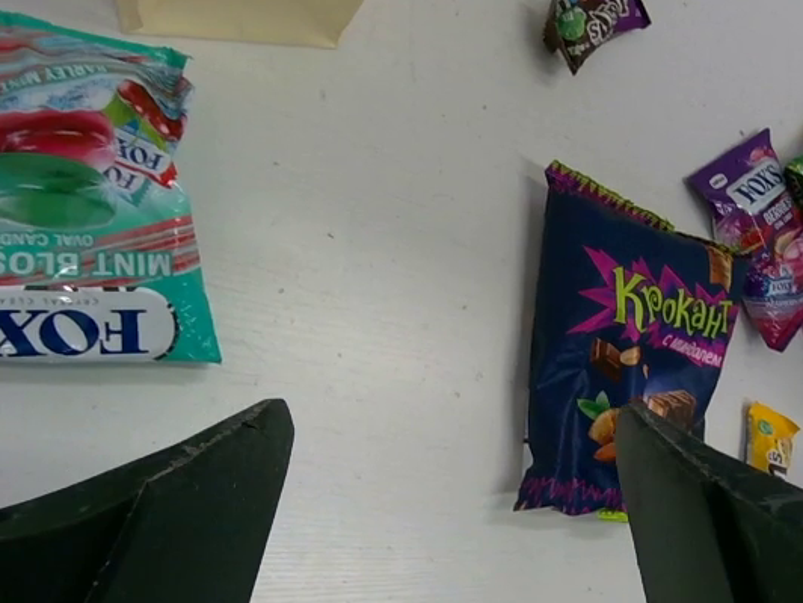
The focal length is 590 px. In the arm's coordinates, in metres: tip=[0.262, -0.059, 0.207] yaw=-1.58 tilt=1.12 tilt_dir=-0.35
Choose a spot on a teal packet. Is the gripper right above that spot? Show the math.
Teal packet: at (91, 209)
Spot straight below the gripper: (257, 421)
Gap right in the image: about -0.081 m
Gap up in the image: about 0.088 m
Image right, in the arm's axes = (cos(yaw), sin(yaw)) = (cos(-1.58), sin(-1.58)) = (-0.009, -1.000)
Image up, in the arm's axes = (-sin(yaw), cos(yaw)) = (1.000, -0.009)
Move = gap right * image right + gap up * image up = -0.081 * (-0.009, -1.000) + 0.088 * (1.000, -0.009) = (0.089, 0.080) m
Goal = tip + move = (0.262, -0.059) + (0.089, 0.080) = (0.351, 0.021) m
Length of the move = sqrt(0.089^2 + 0.080^2) = 0.120 m
Lined up (within 0.02 m)? 0.120 >= 0.02, so no
